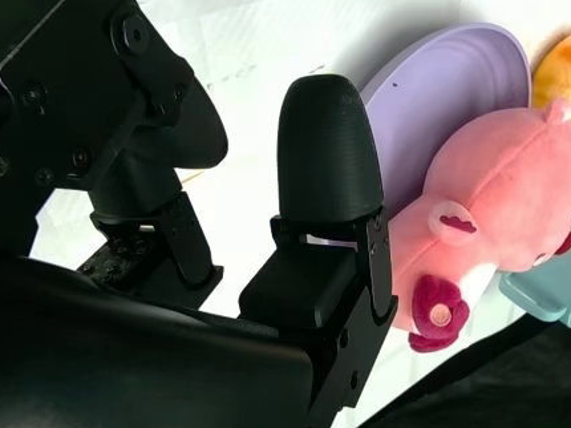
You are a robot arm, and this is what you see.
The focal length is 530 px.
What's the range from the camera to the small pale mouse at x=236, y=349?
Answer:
small pale mouse not visible
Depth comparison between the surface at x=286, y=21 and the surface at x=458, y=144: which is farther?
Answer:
the surface at x=458, y=144
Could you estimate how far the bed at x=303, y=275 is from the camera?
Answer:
not in view
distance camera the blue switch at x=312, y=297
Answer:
no blue switch in view
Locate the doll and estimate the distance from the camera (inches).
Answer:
x=510, y=210, 12.2 inches
